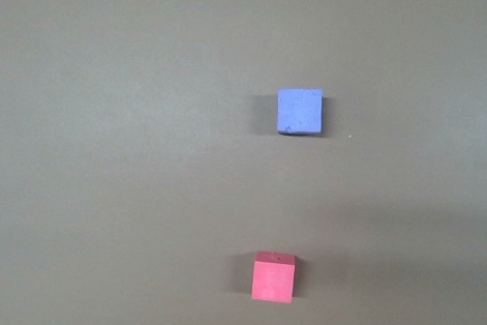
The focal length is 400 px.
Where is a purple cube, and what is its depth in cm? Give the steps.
Position in the image: (300, 105)
Edge pixels: (299, 89), (299, 134)
Span in pixels = 134 - 89 = 45 px
True span ≈ 6.1 cm
Depth = focal length × true span / span in pixels = 400 × 6.1 / 45 = 54.2 cm
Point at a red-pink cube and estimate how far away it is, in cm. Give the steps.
Position in the image: (275, 267)
Edge pixels: (271, 300), (275, 252)
Span in pixels = √((275 - 271)² + (300 - 252)²) = 48 px
True span ≈ 7.3 cm
Depth = focal length × true span / span in pixels = 400 × 7.3 / 48 = 60.8 cm
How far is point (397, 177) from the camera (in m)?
0.62
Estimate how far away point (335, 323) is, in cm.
65.9
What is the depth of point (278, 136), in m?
0.62
